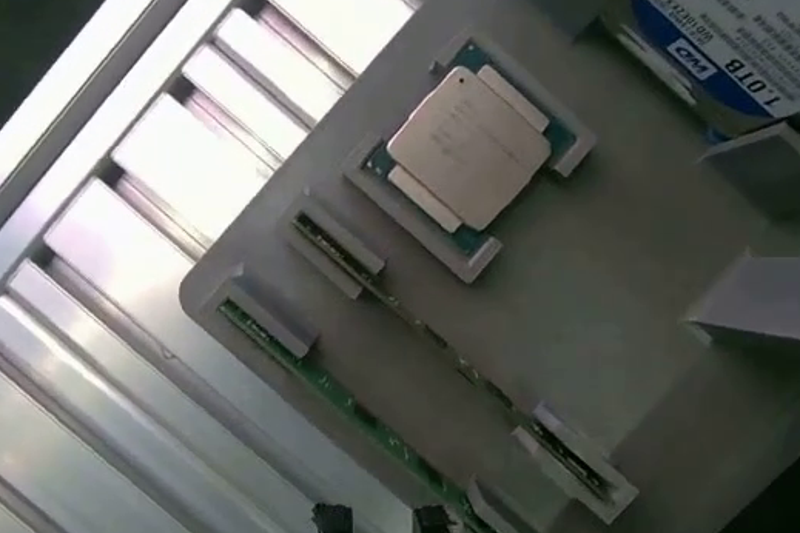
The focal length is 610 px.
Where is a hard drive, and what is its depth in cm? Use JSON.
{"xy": [754, 2], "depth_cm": 14.8}
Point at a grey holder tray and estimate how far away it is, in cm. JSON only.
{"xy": [601, 294], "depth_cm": 21.2}
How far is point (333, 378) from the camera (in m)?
0.21
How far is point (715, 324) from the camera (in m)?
0.20
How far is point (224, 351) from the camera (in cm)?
22.1
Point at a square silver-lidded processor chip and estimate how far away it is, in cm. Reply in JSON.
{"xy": [478, 148], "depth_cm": 19.6}
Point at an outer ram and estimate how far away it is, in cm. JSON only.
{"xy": [370, 427], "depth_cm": 20.3}
